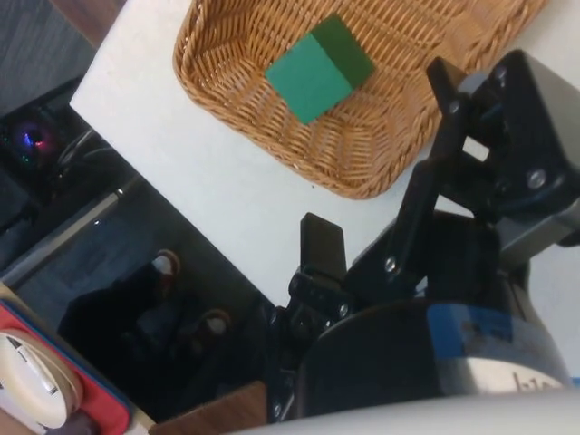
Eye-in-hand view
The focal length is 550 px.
The estimated width of the green cube is 68 millimetres.
